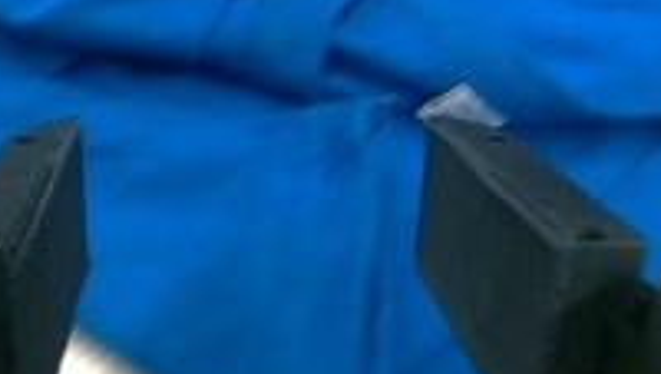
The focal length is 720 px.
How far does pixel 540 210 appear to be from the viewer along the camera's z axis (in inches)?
3.16

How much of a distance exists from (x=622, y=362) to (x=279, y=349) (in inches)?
2.88

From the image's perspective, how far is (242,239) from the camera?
148 mm

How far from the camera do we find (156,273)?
0.140 metres

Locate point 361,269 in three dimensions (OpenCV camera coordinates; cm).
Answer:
(0.5, 1.6, 15.0)

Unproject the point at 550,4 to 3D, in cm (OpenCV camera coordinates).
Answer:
(5.7, -4.8, 19.9)

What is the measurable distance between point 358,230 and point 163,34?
0.061m

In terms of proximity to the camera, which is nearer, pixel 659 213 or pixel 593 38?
pixel 659 213

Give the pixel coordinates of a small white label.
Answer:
(464, 104)

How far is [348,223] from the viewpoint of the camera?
15.4 cm

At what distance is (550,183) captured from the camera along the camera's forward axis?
0.087m

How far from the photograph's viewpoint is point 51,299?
3.21 inches

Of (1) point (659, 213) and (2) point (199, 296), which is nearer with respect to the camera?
(2) point (199, 296)

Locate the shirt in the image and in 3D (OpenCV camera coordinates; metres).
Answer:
(242,4), at (-0.020, -0.042, 0.161)

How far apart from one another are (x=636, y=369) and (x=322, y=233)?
8.4cm

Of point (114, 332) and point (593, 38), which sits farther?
point (593, 38)

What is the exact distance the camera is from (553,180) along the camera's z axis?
8.8cm

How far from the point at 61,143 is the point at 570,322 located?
0.062 meters

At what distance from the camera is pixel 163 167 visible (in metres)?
0.152
